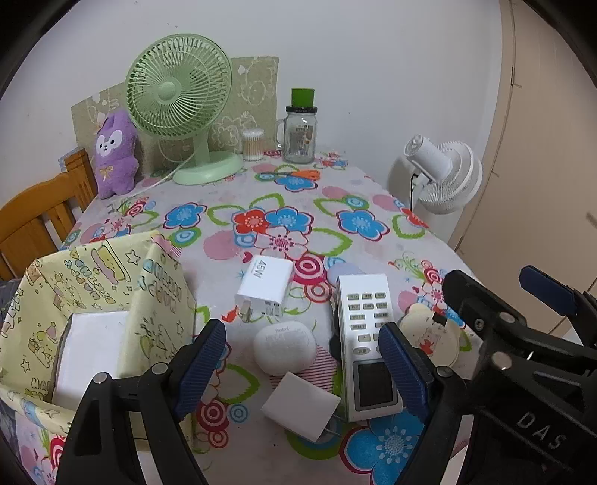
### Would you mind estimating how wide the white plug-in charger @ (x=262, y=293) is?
1.8 inches.

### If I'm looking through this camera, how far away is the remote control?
5.7 inches.

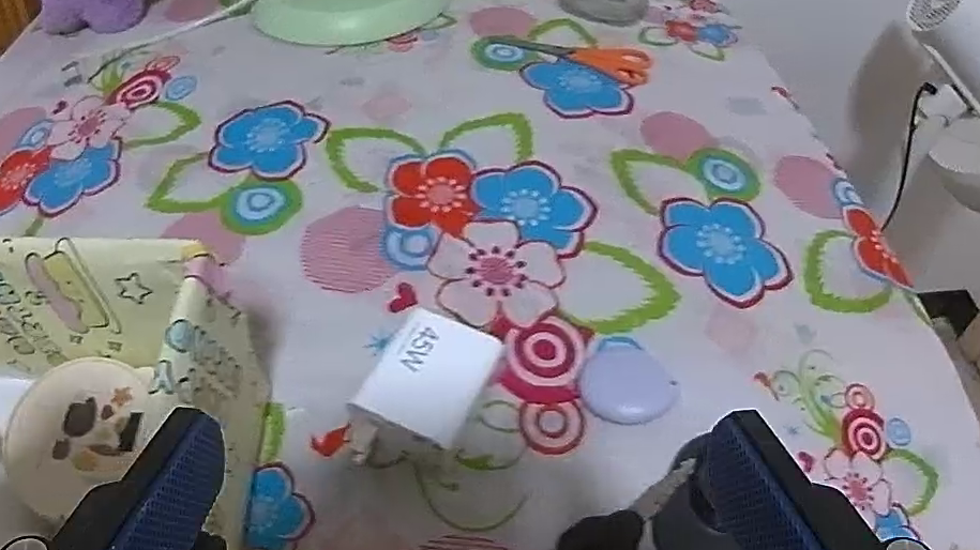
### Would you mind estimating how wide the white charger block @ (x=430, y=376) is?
1.7 inches.

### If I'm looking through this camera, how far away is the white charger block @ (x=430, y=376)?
10.4 inches.

